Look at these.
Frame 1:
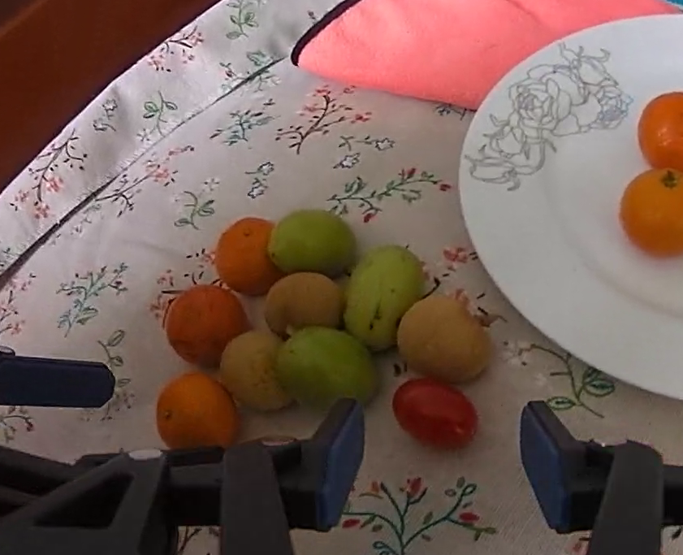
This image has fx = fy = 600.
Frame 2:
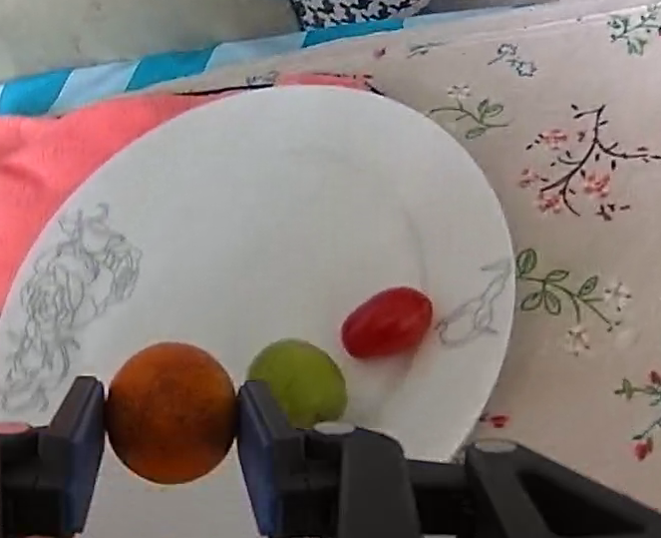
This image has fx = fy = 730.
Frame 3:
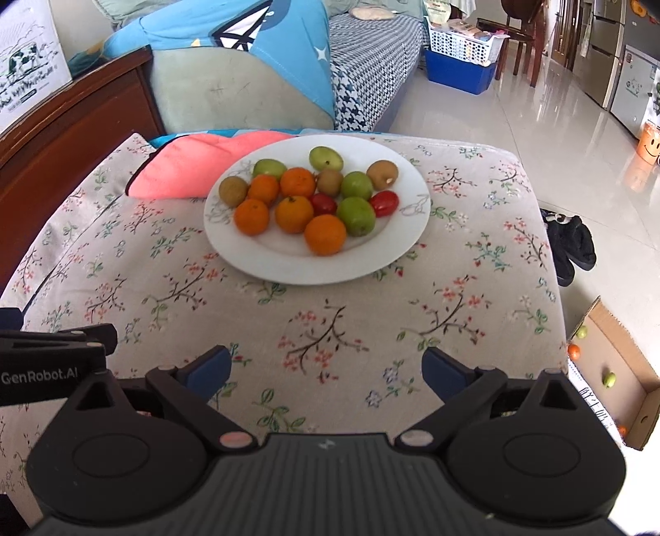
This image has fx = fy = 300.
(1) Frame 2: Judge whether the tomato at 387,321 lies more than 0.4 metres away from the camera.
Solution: no
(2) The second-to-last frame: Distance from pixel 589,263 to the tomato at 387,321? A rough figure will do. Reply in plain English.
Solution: Estimated: 0.08 metres.
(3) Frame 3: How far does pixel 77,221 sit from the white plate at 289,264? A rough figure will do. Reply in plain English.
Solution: Approximately 0.32 metres.
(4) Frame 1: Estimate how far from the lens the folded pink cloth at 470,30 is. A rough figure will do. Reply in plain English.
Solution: I'd estimate 0.29 metres.
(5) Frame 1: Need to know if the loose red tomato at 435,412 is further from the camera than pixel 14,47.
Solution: no
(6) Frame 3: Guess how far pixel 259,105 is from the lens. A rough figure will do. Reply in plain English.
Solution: I'd say 0.40 metres.
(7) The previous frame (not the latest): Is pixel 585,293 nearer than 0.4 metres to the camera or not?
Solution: yes
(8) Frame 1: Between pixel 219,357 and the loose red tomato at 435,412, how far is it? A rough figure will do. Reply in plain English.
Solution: That's roughly 0.09 metres.
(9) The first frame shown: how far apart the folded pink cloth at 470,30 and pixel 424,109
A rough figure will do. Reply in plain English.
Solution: Approximately 0.05 metres.
